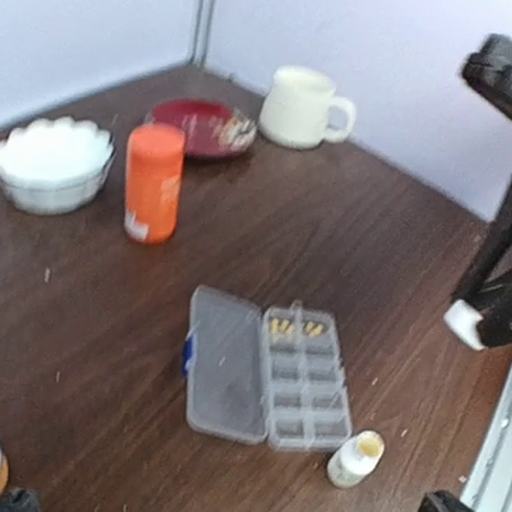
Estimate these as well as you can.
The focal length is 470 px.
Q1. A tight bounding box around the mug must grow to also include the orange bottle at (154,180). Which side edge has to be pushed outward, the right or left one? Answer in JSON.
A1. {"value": "left"}

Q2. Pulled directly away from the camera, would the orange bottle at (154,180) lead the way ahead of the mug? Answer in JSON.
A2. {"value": "no"}

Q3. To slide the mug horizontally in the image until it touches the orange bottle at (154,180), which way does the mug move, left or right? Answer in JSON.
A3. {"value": "left"}

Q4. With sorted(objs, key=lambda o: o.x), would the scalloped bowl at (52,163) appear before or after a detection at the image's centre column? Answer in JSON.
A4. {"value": "before"}

